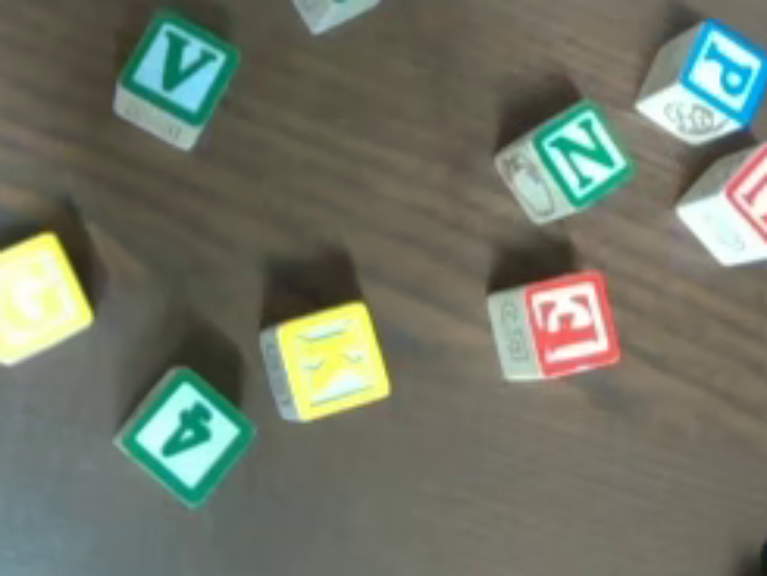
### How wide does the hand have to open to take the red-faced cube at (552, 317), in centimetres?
Just about 3.8 cm.

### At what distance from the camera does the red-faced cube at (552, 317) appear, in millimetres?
Depth: 331 mm.

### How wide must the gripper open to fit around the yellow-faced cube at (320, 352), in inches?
1.4 in or so.

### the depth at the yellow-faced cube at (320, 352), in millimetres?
It's about 314 mm away.

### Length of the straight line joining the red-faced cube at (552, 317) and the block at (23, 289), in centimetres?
Close to 16.8 cm.

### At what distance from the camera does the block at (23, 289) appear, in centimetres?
The camera is 30.1 cm from the block at (23, 289).

